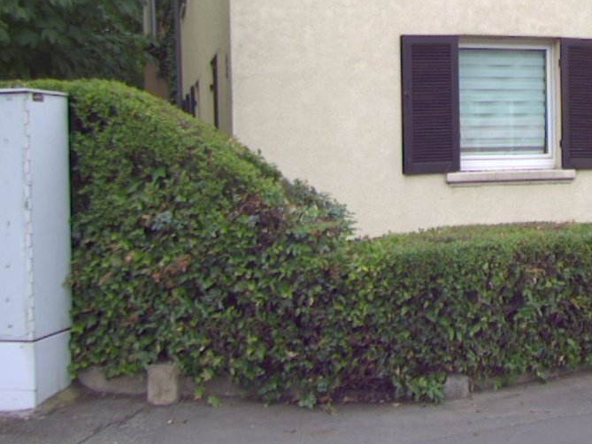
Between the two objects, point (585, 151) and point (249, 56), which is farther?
point (585, 151)

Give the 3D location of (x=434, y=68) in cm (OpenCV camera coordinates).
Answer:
(134, -143, 834)

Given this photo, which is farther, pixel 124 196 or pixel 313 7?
pixel 313 7

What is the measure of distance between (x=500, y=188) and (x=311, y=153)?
194 cm

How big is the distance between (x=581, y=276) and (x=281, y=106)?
3690 millimetres

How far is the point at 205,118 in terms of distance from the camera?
17.8ft

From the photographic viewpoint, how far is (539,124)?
890 centimetres

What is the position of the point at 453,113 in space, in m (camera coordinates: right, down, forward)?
(1.53, -1.01, 8.38)

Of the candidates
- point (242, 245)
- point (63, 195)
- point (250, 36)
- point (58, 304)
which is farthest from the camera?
point (250, 36)

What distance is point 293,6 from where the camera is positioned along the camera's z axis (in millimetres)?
8179

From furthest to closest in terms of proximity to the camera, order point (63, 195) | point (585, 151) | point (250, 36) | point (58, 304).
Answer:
point (585, 151), point (250, 36), point (63, 195), point (58, 304)

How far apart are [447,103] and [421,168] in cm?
67

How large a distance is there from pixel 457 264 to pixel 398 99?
3.77 meters

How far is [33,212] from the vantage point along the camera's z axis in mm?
4976

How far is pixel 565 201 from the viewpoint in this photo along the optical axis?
8.74m

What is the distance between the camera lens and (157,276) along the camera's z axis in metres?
5.04

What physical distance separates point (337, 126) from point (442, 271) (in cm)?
358

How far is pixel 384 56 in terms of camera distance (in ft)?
27.4

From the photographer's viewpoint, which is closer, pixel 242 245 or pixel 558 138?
pixel 242 245

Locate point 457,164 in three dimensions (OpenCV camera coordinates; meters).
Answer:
(1.59, -0.55, 8.48)

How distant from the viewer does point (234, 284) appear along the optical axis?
195 inches

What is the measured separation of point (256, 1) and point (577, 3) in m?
3.28

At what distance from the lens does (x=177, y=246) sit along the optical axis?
4.97 meters
